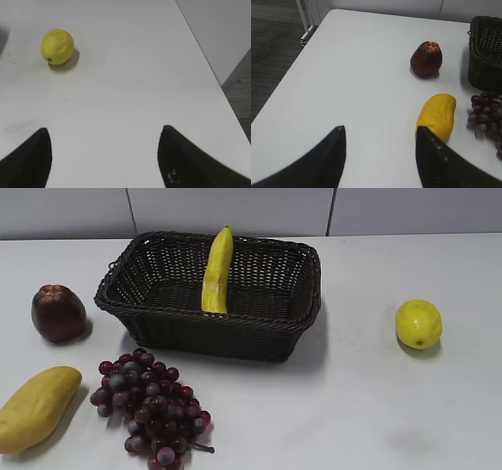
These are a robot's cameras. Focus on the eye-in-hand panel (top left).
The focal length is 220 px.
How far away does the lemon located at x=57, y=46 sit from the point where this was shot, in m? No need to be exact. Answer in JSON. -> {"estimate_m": 0.39}
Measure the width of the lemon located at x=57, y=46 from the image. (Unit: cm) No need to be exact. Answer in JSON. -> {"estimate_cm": 6}
